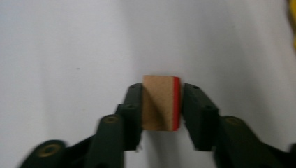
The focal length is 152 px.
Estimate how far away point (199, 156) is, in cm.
10.6
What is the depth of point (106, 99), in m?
0.116
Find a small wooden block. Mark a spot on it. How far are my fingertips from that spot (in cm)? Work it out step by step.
Where the fingertips would meet: pixel (159, 92), depth ≈ 11.2 cm
Small wooden block: pixel (158, 102), depth ≈ 8.2 cm
Ahead = object depth - fingertip depth = 8.2 - 11.2 = -3.0 cm
Right of the fingertips ≈ -0.3 cm
Down from the fingertips ≈ 0.4 cm
Distance = √(ahead² + right² + down²) = √((-3.0)² + (-0.3)² + 0.4²) = 3.0 cm
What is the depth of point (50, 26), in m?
0.127
